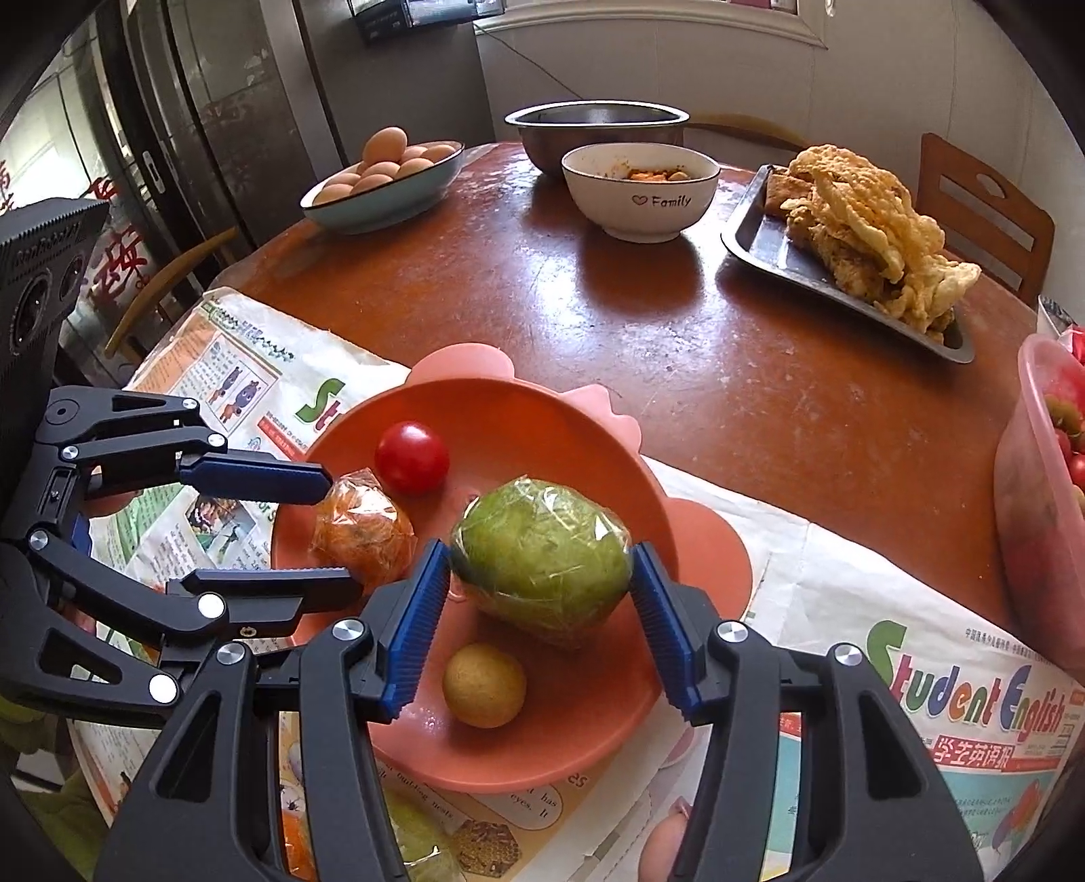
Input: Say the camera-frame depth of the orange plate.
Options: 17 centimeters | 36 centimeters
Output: 17 centimeters
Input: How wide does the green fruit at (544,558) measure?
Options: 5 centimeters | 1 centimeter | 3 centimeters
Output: 5 centimeters
